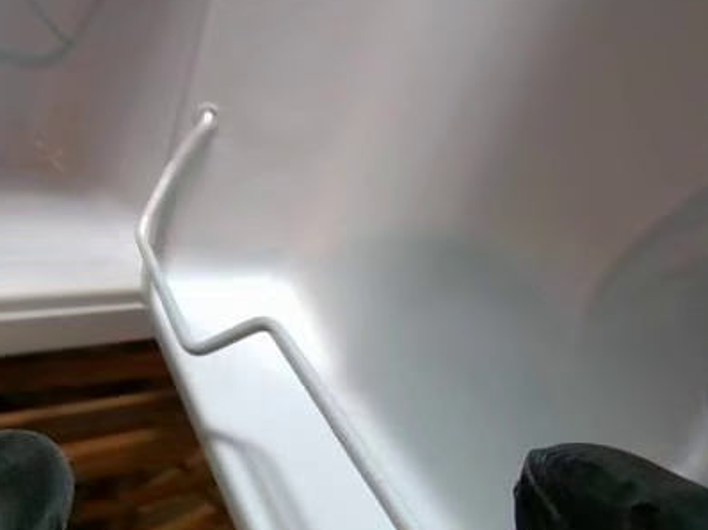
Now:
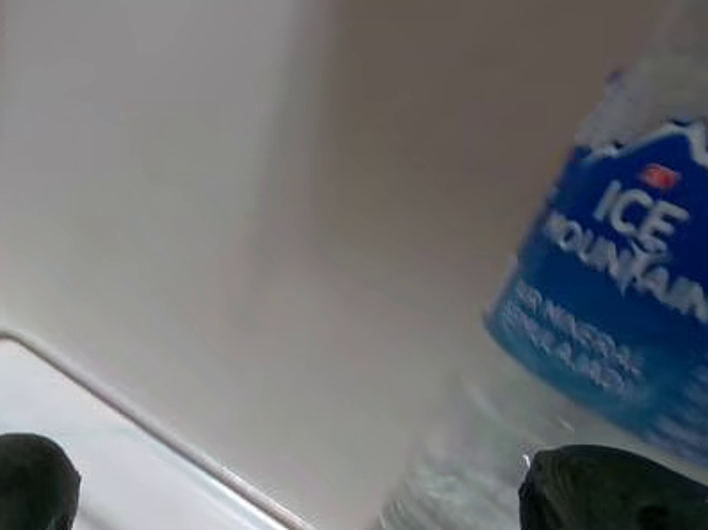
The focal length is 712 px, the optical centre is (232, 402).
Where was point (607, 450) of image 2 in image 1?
on the gripper
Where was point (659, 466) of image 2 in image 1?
on the gripper
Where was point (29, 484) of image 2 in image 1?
on the gripper
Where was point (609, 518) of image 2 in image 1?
on the gripper
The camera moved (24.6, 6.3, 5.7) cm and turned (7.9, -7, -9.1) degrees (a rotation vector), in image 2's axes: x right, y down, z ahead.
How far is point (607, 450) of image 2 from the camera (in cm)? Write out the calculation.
In image 1: it moves with the camera, so can't triangulate
Depth: about 8.9 cm
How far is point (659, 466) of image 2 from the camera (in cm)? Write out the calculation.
In image 1: it moves with the camera, so can't triangulate
Depth: about 8.1 cm
